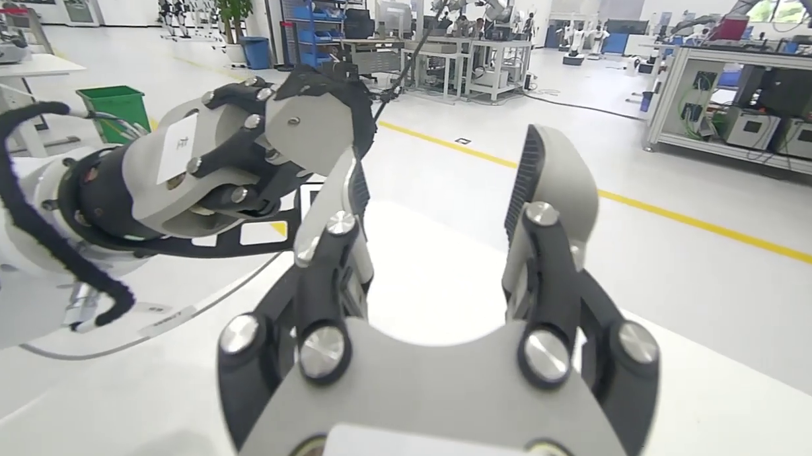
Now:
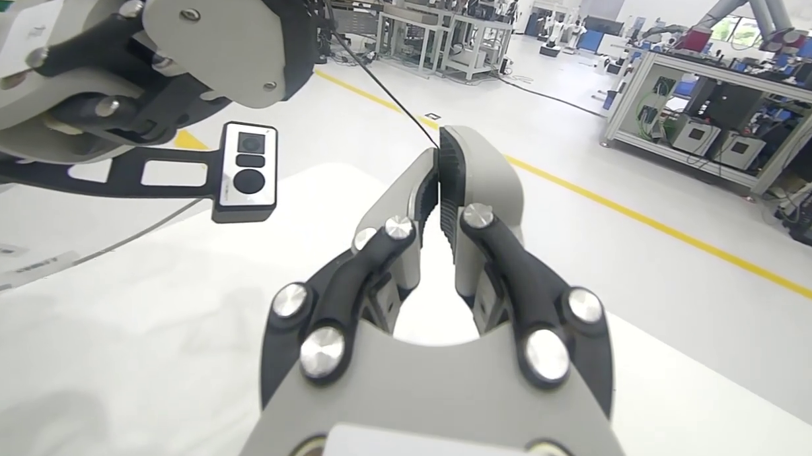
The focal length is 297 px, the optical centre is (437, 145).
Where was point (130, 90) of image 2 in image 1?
[250, 178]
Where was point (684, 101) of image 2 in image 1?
[731, 93]
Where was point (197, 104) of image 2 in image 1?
[294, 181]
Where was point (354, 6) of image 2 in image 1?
[377, 47]
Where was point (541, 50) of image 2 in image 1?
[564, 60]
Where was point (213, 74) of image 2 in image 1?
[306, 159]
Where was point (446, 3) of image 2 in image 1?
[462, 31]
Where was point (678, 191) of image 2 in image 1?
[743, 190]
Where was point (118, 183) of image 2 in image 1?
[224, 245]
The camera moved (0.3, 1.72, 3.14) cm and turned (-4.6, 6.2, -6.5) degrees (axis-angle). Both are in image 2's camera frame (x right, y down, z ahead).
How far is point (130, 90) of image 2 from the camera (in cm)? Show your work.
In image 1: (250, 178)
Lens distortion: small
Without the rotation = (250, 178) rotated by (4.6, -6.2, 6.5) degrees = (201, 131)
Parallax in x = 201 - 130 = 71 px
Pixels from centre = 201 - 437 = -236 px
Depth = (focal length × move right - pixels from centre × move ahead) / parallax = (297 × 0.3 - (-236) × 3.14) / 71 = (89.1 - (-741.04)) / 71 = 830.14 / 71 = 11.7 cm
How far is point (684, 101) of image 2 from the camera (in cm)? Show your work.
In image 1: (731, 93)
Lens distortion: small
Without the rotation = (731, 93) rotated by (4.6, -6.2, 6.5) degrees = (681, 104)
Parallax in x = 681 - 684 = -3 px, too small to triangulate
Estimated depth ≈ 284.7 cm
